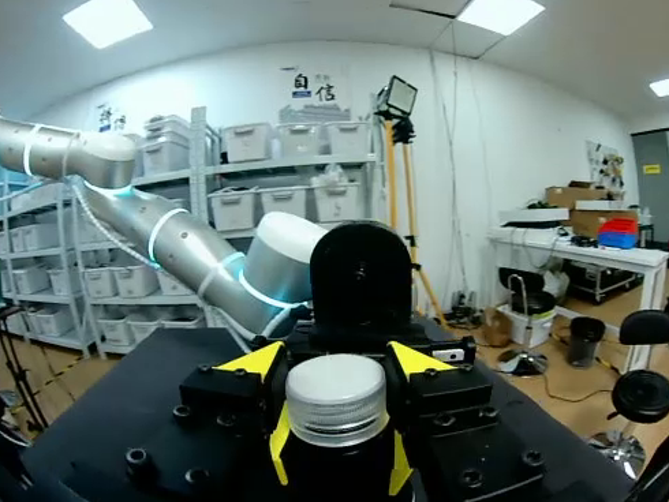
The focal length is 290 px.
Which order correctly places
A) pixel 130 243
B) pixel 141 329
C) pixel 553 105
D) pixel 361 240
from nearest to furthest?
pixel 361 240 → pixel 130 243 → pixel 141 329 → pixel 553 105

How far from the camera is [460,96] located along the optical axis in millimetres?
2146

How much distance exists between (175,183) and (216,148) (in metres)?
0.455

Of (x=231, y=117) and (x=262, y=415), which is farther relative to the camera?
(x=231, y=117)

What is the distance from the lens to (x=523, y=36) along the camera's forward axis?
1561 millimetres

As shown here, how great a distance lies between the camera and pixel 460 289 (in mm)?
2374

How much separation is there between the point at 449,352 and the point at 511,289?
5.058 ft

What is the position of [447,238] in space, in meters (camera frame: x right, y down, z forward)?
(0.947, -0.109, 2.291)

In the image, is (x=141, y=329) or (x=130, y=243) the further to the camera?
(x=141, y=329)

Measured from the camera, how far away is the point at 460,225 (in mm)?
2291

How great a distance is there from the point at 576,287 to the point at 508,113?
1.872 meters

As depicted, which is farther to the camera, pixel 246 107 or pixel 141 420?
pixel 246 107

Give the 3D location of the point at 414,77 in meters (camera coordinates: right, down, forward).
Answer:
(0.683, -1.503, 2.087)

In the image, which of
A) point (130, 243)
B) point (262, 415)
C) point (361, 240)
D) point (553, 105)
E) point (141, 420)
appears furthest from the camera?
point (553, 105)

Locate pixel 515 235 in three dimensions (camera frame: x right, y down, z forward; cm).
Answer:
(131.7, -11.4, 179.8)

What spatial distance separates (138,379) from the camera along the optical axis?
35.9 centimetres

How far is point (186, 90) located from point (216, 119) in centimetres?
43.6

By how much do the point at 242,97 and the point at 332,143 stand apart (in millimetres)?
961

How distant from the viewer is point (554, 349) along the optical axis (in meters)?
1.484

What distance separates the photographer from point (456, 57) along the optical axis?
2095 mm

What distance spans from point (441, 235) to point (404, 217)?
1.266ft

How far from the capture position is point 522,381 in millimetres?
1298

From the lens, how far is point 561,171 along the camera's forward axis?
2362 millimetres
